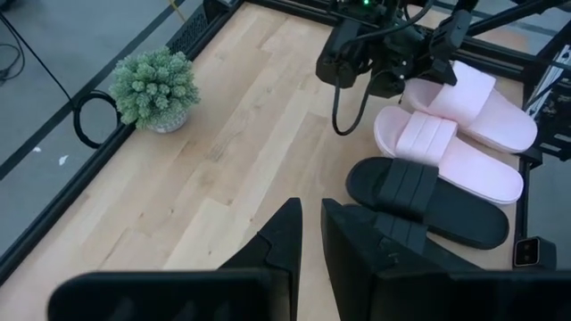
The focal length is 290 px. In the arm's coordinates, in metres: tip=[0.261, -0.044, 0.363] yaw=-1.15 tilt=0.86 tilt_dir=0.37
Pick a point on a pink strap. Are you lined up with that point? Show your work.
Pink strap: pixel (429, 132)
Going straight down, the gripper lands at: (281, 296)
Error right in the picture ≈ 0.237 m
Error up in the picture ≈ 0.240 m
Picture right, in the arm's axes = (cos(yaw), sin(yaw)) = (cos(-1.15), sin(-1.15)) = (0.408, -0.913)
Picture up, in the arm's axes = (-sin(yaw), cos(yaw)) = (0.913, 0.408)
Move = error right · picture right + error up · picture up = 0.237 · (0.408, -0.913) + 0.240 · (0.913, 0.408) = (0.316, -0.118) m
Target = tip + move = (0.261, -0.044) + (0.316, -0.118) = (0.577, -0.162) m
Length of the move = √(0.316² + (-0.118)²) = 0.337 m
Lined up (within 0.02 m)? 0.337 ≥ 0.02, so no
